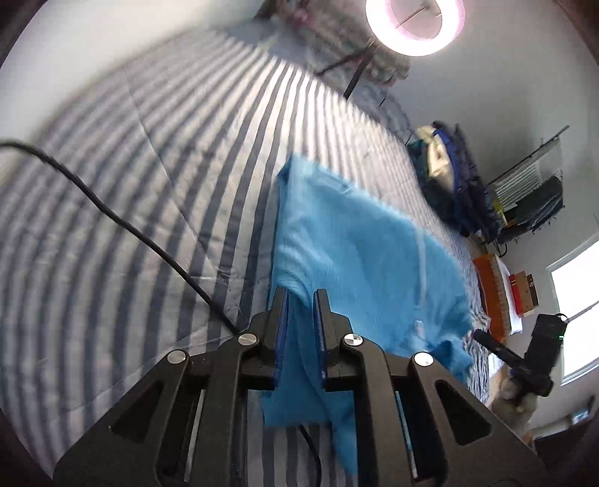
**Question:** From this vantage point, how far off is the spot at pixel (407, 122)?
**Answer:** 108.8 centimetres

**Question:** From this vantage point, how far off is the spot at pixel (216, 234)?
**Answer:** 18.9 centimetres

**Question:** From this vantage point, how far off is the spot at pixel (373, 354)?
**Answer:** 7.1 centimetres

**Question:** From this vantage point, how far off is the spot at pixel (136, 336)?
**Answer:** 11.9 centimetres

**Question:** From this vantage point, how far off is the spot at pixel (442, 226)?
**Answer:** 55.2 centimetres

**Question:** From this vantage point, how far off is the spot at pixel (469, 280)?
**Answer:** 54.2 centimetres

